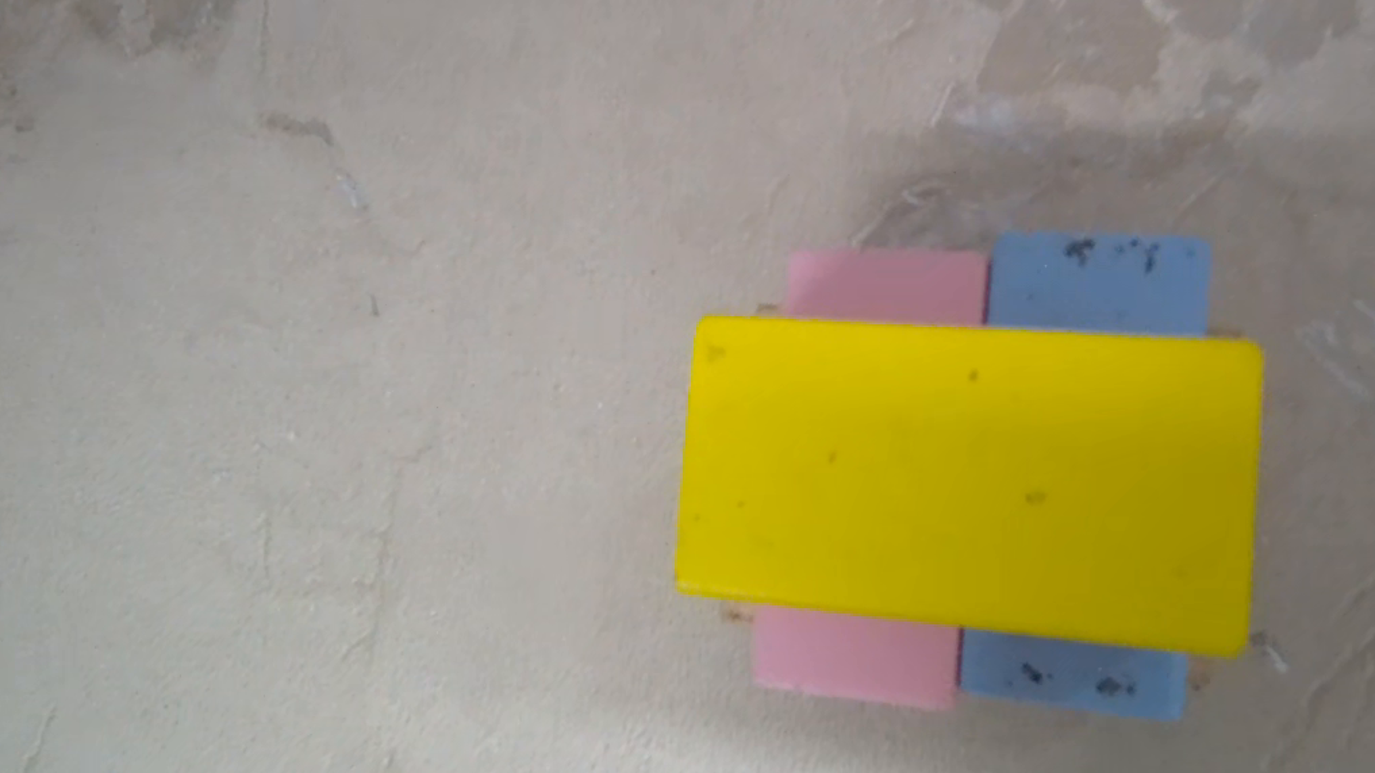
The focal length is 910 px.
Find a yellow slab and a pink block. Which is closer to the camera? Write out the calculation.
Yellow slab: at (959, 476), depth: about 9.6 cm
Pink block: at (841, 656), depth: about 12.7 cm
Depths: 9.6 < 12.7
Answer: yellow slab
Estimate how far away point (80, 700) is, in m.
0.192
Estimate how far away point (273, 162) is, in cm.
19.1
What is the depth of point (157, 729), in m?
0.187
